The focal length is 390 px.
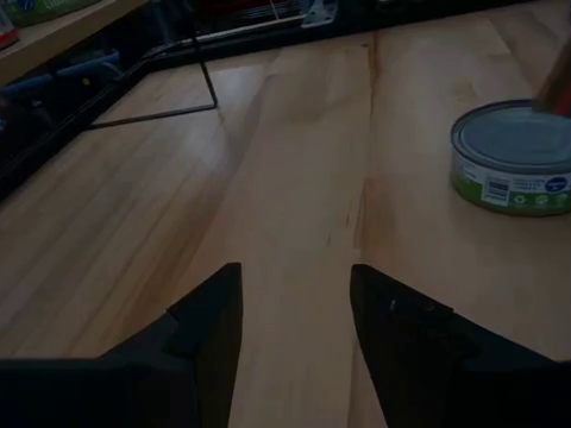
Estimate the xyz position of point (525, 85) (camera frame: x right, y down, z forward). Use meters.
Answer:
(0.210, -0.113, 0.346)

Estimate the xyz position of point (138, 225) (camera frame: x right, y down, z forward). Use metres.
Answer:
(-0.119, 0.009, 0.307)

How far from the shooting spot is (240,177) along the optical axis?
329 millimetres

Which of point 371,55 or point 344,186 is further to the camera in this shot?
point 371,55

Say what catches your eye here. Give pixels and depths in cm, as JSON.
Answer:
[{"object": "green-labelled tin", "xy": [533, 156], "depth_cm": 21.8}]

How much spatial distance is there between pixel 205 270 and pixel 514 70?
1.120 feet

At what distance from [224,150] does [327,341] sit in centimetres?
23.6

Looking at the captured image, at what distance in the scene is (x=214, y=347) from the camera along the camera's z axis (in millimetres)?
70

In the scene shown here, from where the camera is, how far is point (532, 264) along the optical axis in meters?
0.203

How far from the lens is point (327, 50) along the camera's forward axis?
537mm

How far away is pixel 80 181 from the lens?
0.393 meters

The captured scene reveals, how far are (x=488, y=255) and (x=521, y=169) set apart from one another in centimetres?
4.9

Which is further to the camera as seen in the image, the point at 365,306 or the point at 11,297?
the point at 11,297

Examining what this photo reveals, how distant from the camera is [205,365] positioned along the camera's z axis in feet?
0.208

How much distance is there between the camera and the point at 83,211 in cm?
34.3

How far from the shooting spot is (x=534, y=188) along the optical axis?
0.698ft

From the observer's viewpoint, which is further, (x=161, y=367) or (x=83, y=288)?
(x=83, y=288)
